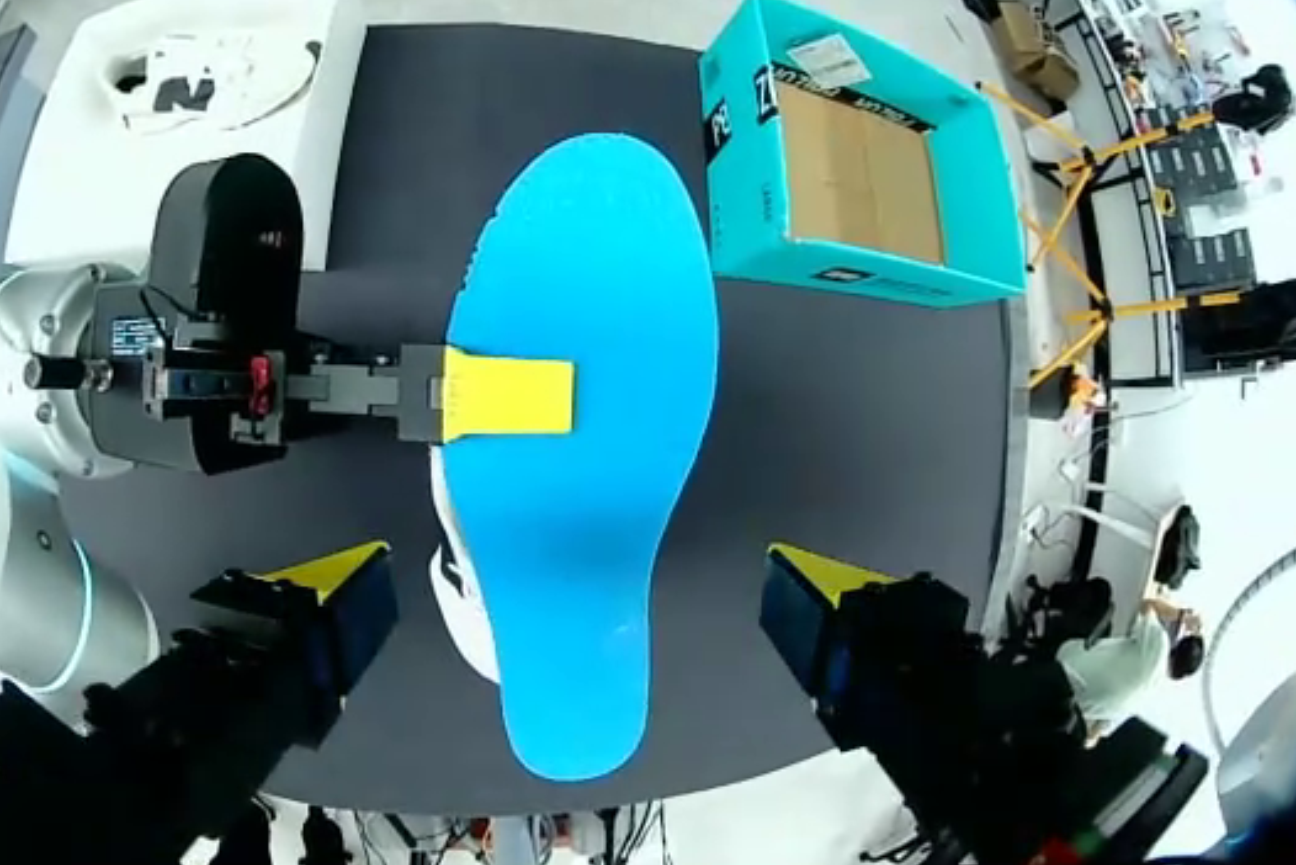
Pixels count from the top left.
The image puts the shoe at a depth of 43.7 centimeters.
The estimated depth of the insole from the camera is 16.1 centimeters.
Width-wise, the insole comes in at 8.0 centimeters.
